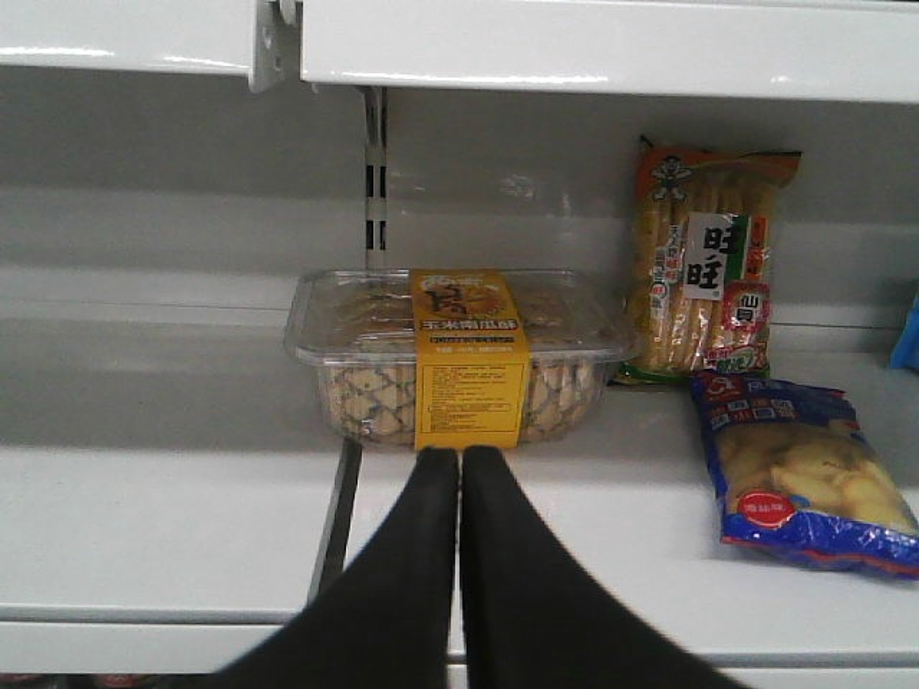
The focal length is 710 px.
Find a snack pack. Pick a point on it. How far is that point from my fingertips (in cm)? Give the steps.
Where the fingertips would meet: pixel (459, 499), depth ≈ 12.0 cm
Snack pack: pixel (697, 307), depth ≈ 57.8 cm
Ahead = object depth - fingertip depth = 57.8 - 12.0 = 45.8 cm
Right of the fingertips ≈ 19.3 cm
Down from the fingertips ≈ -4.2 cm
Straight-line distance = √(ahead² + right² + down²) = √(45.8² + 19.3² + (-4.2)²) = 49.9 cm
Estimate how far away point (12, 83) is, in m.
0.585
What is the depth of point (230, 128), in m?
0.602
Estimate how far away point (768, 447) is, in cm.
45.9
